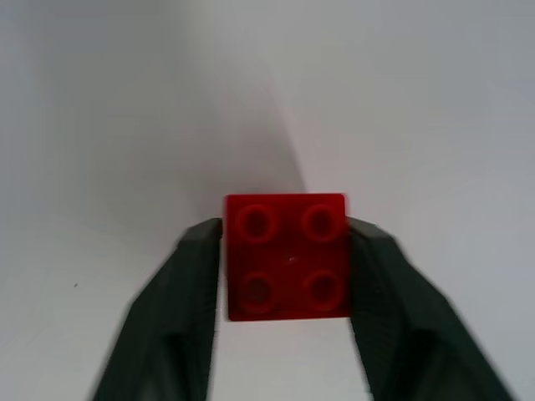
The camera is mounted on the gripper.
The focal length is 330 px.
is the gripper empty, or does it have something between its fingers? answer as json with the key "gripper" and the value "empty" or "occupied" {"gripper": "occupied"}
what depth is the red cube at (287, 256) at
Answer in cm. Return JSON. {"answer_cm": 8.2}
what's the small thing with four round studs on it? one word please brick
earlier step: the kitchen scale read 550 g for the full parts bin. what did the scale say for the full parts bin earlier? 550 g
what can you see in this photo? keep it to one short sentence a red toy brick and two dark gripper fingers over a plain pale surface.
